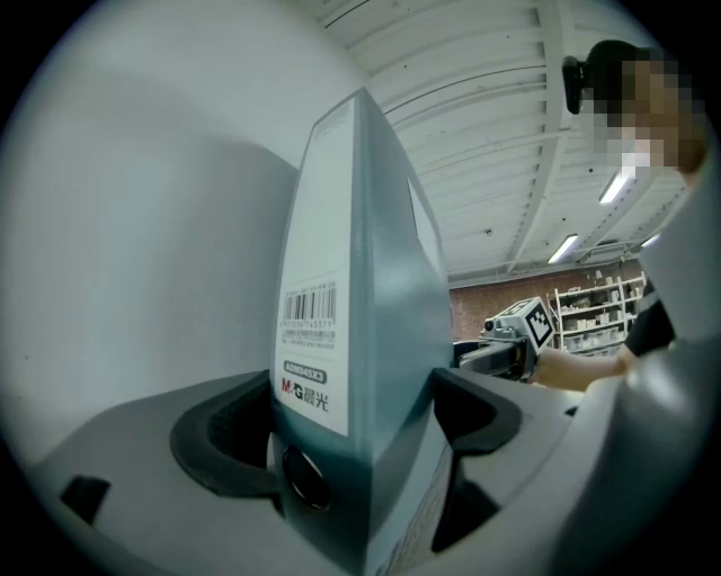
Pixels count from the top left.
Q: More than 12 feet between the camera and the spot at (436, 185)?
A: no
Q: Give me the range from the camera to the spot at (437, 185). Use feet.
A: roughly 6 feet
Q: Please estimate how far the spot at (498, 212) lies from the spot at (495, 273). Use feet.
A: roughly 10 feet
